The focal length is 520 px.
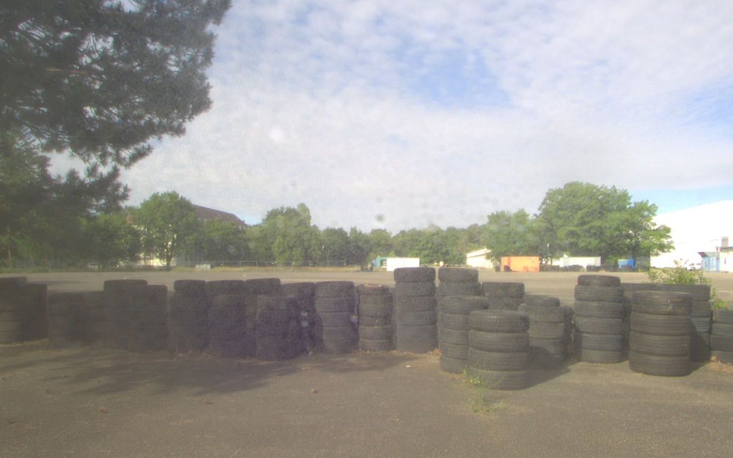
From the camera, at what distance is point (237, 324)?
8526mm

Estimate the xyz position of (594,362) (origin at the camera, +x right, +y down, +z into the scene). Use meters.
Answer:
(3.22, 1.82, 7.49)

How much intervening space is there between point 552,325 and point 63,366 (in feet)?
22.1

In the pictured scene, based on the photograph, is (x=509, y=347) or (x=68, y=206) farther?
(x=68, y=206)

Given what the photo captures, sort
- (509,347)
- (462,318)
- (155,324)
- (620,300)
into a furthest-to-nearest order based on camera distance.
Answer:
(155,324) → (620,300) → (462,318) → (509,347)

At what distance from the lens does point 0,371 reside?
21.8ft

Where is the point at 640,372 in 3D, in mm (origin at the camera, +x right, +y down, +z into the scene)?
(3539, 1797, 6899)

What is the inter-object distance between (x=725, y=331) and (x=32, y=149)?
14.2m

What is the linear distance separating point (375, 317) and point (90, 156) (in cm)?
724

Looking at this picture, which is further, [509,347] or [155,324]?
[155,324]

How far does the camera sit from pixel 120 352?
8.41 meters

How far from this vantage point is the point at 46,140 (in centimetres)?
1365

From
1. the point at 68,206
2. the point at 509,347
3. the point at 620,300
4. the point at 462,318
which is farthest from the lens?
the point at 68,206

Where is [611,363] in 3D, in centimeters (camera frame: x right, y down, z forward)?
(342, 182, 744)

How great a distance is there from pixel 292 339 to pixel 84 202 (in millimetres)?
6995

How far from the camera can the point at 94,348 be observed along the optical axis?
342 inches

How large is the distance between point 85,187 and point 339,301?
847 centimetres

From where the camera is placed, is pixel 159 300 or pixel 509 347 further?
pixel 159 300

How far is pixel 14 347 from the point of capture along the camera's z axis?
8.61 metres

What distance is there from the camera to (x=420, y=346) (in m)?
8.10

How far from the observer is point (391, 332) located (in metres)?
8.38

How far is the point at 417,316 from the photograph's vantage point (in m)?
8.19

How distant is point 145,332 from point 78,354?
1069 mm
